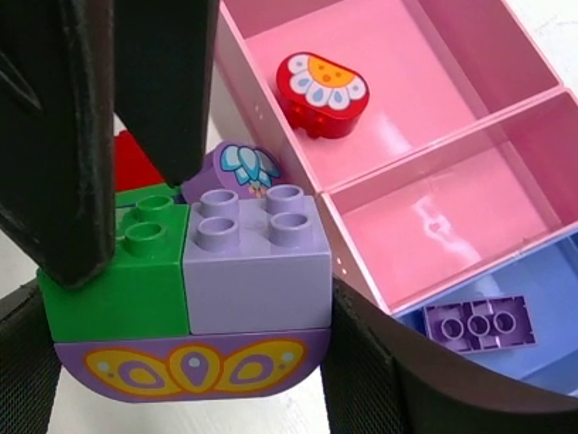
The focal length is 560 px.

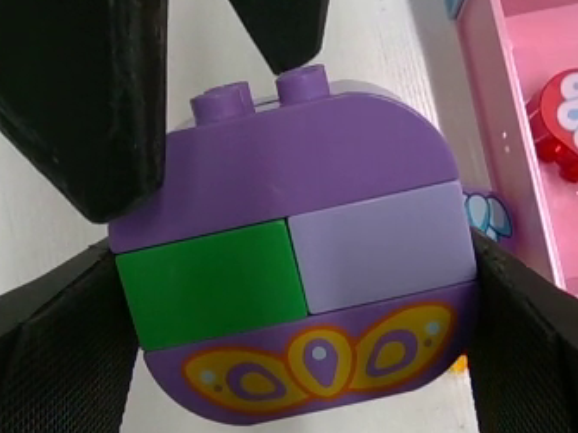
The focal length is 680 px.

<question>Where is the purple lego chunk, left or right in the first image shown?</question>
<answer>right</answer>
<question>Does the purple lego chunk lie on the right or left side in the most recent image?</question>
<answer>right</answer>
